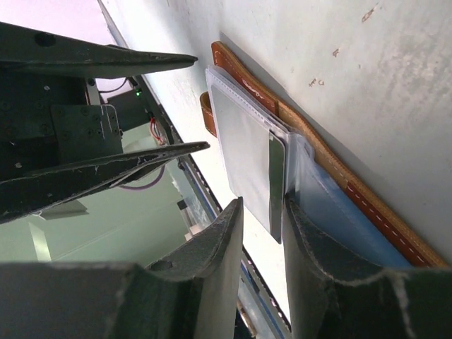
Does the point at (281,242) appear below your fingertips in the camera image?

Yes.

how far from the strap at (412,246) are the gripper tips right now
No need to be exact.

That's about 8 centimeters.

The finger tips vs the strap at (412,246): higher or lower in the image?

In the image, the finger tips appear higher than the strap at (412,246).

